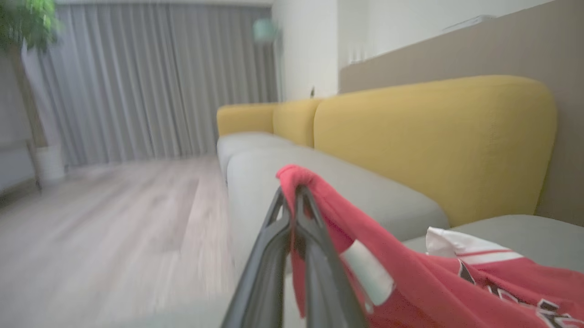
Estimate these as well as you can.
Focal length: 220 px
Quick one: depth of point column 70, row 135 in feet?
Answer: 9.3
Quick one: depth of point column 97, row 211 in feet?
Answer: 4.9
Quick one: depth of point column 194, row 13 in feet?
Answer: 9.6
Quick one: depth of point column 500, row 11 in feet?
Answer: 3.0
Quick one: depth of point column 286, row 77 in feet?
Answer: 9.7
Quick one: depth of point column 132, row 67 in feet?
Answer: 9.4
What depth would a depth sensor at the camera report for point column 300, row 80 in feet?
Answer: 8.2
